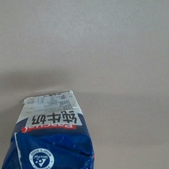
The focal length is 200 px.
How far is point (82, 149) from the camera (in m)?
0.146
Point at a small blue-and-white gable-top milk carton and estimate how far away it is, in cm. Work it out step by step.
Position in the image: (52, 153)
Endpoints: (2, 166), (94, 157)
Span in pixels = √((94 - 2)² + (166 - 157)²) = 92 px
Actual span ≈ 6.3 cm
Depth = focal length × actual span / span in pixels = 200 × 6.3 / 92 = 13.7 cm
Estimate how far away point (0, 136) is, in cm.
31.8
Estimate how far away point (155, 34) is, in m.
0.301
